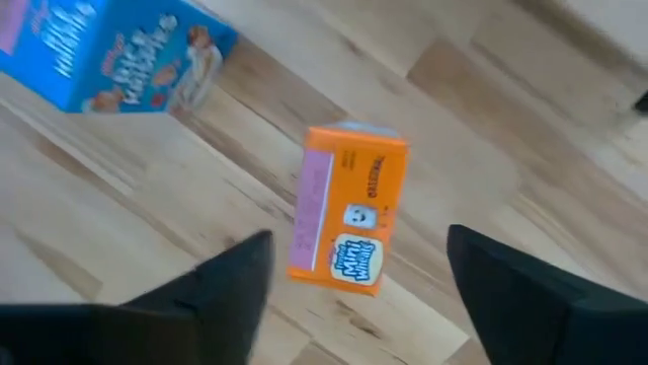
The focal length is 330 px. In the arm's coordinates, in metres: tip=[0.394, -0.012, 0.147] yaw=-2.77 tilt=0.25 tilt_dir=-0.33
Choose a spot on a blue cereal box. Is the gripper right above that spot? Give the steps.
Blue cereal box: at (111, 56)
Spot straight below the gripper: (369, 213)
Gap right in the image ~ -0.127 m
Gap up in the image ~ 0.069 m
Image right, in the arm's axes = (cos(yaw), sin(yaw)) = (cos(-2.77), sin(-2.77)) = (-0.932, -0.363)
Image up, in the arm's axes = (-sin(yaw), cos(yaw)) = (0.363, -0.932)
Move = gap right * image right + gap up * image up = -0.127 * (-0.932, -0.363) + 0.069 * (0.363, -0.932) = (0.143, -0.018) m
Target = tip + move = (0.394, -0.012) + (0.143, -0.018) = (0.537, -0.030) m
Distance to move = sqrt(0.143**2 + (-0.018)**2) = 0.144 m
Lined up (within 0.02 m)? 0.144 >= 0.02, so no
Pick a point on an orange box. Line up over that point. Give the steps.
Orange box: at (354, 166)
Spot straight below the gripper: (369, 213)
Gap right in the image ~ -0.007 m
Gap up in the image ~ 0.020 m
Image right, in the arm's axes = (cos(yaw), sin(yaw)) = (cos(-2.77), sin(-2.77)) = (-0.932, -0.363)
Image up, in the arm's axes = (-sin(yaw), cos(yaw)) = (0.363, -0.932)
Move = gap right * image right + gap up * image up = -0.007 * (-0.932, -0.363) + 0.020 * (0.363, -0.932) = (0.014, -0.016) m
Target = tip + move = (0.394, -0.012) + (0.014, -0.016) = (0.408, -0.028) m
Distance to move = sqrt(0.014**2 + (-0.016)**2) = 0.021 m
Lined up already (within 0.02 m)? 0.021 >= 0.02, so no
